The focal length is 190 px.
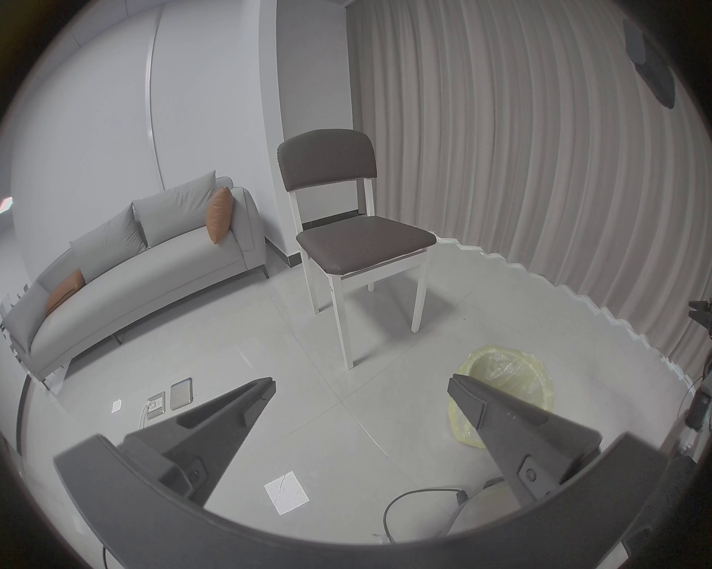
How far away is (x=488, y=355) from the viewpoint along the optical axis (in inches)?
16.91

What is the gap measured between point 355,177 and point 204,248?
918 mm

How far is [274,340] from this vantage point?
835mm

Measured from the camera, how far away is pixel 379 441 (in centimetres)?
47.9

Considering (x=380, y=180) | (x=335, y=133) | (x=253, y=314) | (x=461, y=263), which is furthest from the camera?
(x=380, y=180)

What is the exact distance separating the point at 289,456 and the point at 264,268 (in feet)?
3.69

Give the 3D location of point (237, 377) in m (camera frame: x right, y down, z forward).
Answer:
(-0.491, 0.378, 0.670)

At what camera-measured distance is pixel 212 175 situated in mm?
1134

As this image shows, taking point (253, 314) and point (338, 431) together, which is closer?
point (338, 431)

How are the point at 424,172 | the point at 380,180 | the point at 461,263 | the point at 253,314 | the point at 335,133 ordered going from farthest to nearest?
1. the point at 380,180
2. the point at 424,172
3. the point at 461,263
4. the point at 253,314
5. the point at 335,133

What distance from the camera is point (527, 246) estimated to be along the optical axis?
1.10m

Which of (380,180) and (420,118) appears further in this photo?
(380,180)

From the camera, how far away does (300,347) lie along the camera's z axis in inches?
31.42

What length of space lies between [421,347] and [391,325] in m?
0.18

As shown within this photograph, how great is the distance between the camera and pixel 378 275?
546 millimetres

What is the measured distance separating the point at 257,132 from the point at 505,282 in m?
1.91

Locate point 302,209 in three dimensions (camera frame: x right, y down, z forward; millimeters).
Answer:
(-599, -857, 2007)

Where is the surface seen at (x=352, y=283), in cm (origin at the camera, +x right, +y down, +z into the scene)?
(-0.9, -0.7, 51.0)

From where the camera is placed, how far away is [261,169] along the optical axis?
3.668ft

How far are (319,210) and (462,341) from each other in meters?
2.02

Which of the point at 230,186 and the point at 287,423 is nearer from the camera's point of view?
the point at 287,423

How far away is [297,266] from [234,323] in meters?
0.64

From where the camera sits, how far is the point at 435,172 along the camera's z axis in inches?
57.76
